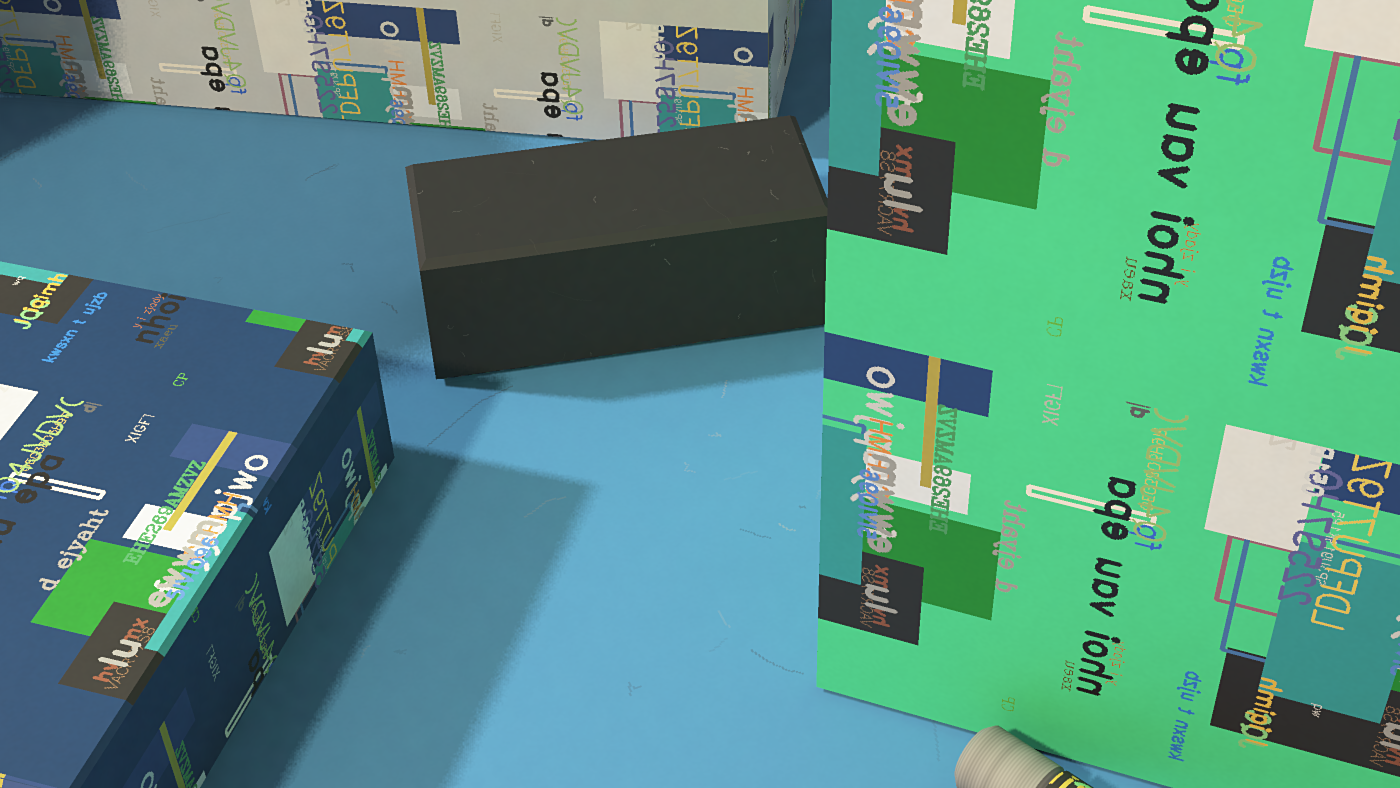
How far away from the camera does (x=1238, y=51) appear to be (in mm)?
193

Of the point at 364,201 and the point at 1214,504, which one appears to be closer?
the point at 1214,504

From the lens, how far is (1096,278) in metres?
0.22

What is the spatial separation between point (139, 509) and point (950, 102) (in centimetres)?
12.6

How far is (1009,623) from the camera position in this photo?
257mm

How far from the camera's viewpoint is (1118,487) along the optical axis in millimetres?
235

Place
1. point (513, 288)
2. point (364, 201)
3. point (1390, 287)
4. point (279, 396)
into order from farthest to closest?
point (364, 201) → point (513, 288) → point (279, 396) → point (1390, 287)

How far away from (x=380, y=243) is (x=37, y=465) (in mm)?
93

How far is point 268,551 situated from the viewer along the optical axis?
0.28 m

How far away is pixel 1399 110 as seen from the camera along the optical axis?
0.19 m

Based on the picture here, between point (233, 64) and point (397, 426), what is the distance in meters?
0.10

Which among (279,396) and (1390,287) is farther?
(279,396)

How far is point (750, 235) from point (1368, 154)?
0.448ft

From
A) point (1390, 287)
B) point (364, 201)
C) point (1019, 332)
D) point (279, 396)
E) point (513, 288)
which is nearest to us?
point (1390, 287)

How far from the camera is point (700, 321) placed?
330 millimetres

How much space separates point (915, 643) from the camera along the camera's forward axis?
0.874 ft

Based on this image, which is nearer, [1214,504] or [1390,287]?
[1390,287]

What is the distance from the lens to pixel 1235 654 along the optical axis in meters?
0.25

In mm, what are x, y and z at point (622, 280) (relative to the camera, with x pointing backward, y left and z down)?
(-321, 12, -18)

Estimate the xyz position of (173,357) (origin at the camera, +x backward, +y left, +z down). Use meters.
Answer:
(-0.293, 0.076, -0.005)

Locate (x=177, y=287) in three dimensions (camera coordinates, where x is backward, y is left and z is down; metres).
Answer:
(-0.348, 0.089, -0.018)

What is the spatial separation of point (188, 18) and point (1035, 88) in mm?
214

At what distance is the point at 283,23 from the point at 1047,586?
191 millimetres
